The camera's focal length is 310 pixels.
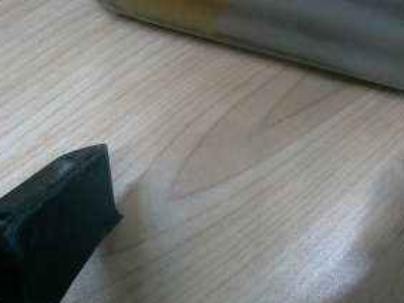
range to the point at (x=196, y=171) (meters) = 0.106
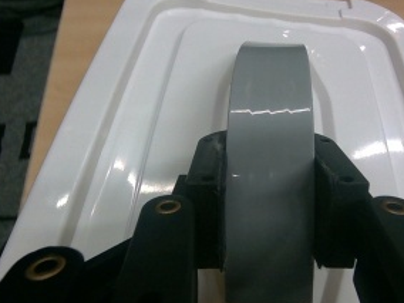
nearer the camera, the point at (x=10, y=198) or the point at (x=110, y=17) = point at (x=110, y=17)
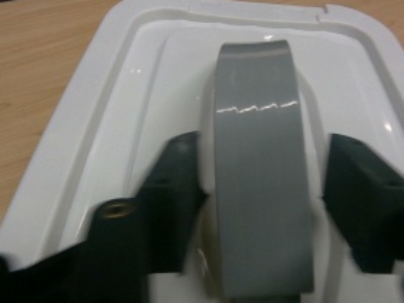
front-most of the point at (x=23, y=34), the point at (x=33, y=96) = point at (x=33, y=96)
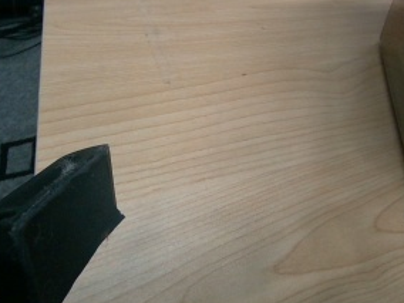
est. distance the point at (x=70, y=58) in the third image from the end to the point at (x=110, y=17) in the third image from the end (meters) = 0.074
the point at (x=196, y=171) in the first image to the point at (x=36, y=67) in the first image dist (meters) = 0.079
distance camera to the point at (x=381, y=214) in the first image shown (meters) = 0.094
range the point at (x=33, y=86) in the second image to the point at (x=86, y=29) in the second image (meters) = 0.934
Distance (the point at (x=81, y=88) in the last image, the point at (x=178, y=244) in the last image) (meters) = 0.131
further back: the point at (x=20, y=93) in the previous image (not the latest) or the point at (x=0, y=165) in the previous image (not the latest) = point at (x=20, y=93) in the previous image (not the latest)
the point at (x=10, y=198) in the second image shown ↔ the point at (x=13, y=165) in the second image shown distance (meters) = 0.106
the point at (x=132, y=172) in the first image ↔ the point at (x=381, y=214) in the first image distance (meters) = 0.083
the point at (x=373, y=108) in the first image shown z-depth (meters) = 0.110
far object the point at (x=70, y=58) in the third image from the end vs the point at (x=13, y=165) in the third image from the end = point at (x=13, y=165) in the third image from the end
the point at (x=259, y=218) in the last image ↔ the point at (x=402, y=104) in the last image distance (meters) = 0.128
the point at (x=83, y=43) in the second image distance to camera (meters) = 0.314
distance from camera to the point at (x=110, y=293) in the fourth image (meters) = 0.131
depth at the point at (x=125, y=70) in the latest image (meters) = 0.227
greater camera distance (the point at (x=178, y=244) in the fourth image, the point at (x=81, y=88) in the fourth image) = point at (x=81, y=88) in the fourth image
